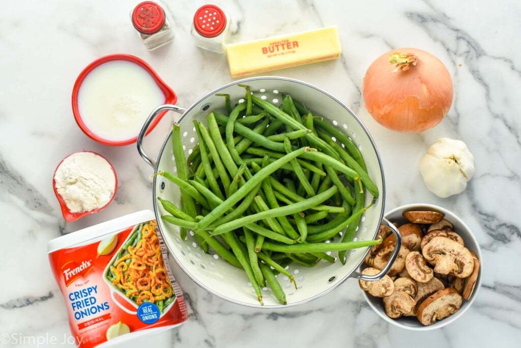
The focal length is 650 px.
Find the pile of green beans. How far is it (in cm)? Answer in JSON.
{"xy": [270, 189], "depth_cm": 65.9}
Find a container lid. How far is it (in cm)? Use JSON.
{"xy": [99, 231], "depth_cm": 66.2}
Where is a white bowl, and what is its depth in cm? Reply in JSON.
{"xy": [468, 245], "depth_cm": 68.8}
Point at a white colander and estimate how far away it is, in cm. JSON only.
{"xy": [218, 266], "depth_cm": 68.2}
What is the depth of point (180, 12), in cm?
72.6
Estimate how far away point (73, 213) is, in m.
0.683
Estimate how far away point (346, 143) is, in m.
0.667
